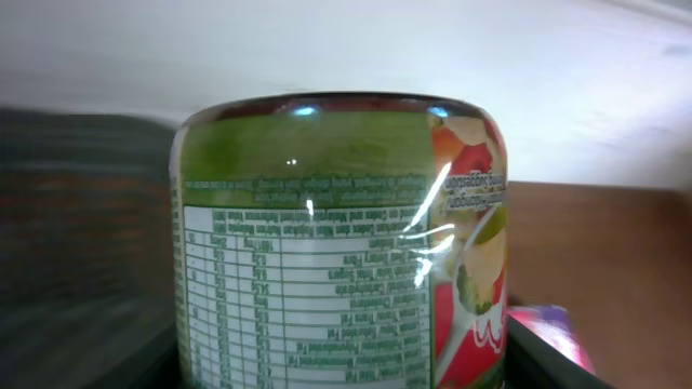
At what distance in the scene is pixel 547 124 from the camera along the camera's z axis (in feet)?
2.008

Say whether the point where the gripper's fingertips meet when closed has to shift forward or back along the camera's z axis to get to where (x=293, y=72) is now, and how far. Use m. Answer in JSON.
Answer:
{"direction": "forward", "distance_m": 0.338}

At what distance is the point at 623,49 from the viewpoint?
0.496 metres

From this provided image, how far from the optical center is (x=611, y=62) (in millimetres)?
512

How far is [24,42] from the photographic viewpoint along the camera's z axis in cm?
34.8

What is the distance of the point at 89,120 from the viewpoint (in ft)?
1.453

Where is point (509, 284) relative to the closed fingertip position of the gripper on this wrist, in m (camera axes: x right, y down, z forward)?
(0.278, 0.119, 0.501)

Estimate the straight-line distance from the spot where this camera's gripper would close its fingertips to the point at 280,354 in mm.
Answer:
39

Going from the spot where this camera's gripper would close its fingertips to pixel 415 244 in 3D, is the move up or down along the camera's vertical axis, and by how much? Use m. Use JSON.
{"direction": "up", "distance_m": 0.025}

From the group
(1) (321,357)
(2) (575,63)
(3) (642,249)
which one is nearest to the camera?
(1) (321,357)

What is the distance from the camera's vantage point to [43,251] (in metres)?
0.413

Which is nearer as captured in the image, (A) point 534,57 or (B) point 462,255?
(B) point 462,255

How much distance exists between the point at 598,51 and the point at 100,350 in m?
0.732

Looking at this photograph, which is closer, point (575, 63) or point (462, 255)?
point (462, 255)

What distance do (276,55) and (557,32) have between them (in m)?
0.363

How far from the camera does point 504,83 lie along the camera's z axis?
0.511m

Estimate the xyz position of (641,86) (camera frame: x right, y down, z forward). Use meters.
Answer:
(0.482, -0.177, 0.568)

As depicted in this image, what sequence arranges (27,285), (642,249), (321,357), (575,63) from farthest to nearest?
1. (642,249)
2. (575,63)
3. (27,285)
4. (321,357)

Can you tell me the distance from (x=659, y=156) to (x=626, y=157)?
0.088 metres

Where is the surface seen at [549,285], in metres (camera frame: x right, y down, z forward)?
(0.360, 0.162, 0.620)

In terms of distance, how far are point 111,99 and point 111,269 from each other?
206 mm

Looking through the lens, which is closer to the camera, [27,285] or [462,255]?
[462,255]

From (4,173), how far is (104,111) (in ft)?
0.521

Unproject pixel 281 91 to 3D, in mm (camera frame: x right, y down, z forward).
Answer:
(-85, -134, 453)

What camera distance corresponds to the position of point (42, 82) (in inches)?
15.19

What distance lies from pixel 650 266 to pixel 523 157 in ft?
1.226

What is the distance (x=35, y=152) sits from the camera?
1.501 ft
